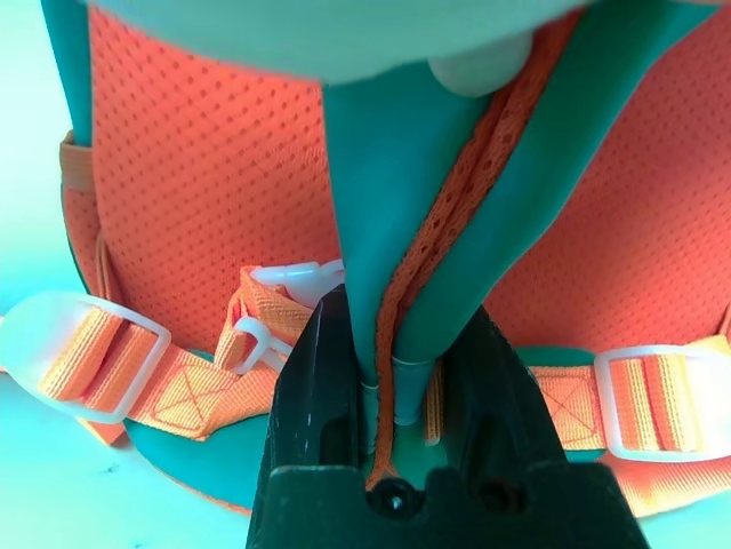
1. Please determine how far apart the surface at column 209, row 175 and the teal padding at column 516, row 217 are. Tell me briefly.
~3.1 inches
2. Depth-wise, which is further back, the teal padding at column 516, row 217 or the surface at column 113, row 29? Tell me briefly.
The more distant is the surface at column 113, row 29.
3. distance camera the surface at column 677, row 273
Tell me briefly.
That's 4.9 inches.
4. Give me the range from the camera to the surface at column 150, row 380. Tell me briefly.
The surface at column 150, row 380 sits about 5.4 inches away.
